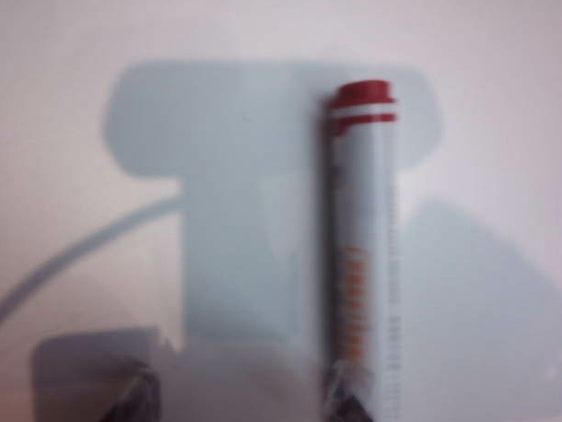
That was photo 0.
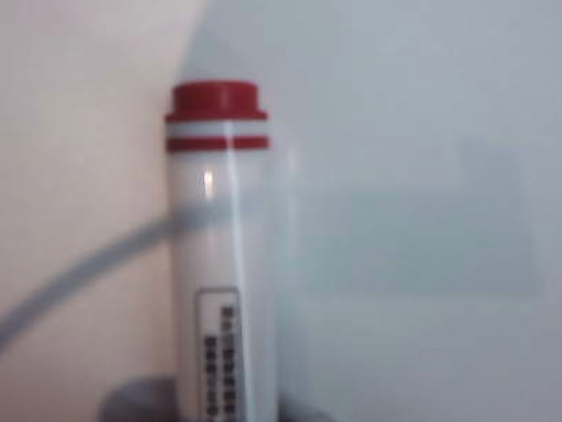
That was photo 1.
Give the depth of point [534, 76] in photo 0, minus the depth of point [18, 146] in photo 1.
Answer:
0.021 m.
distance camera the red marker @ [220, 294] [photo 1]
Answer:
0.088 m.
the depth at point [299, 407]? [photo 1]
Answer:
0.108 m.
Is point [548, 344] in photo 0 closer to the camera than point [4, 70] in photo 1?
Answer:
Nope.
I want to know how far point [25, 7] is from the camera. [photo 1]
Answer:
0.101 m.
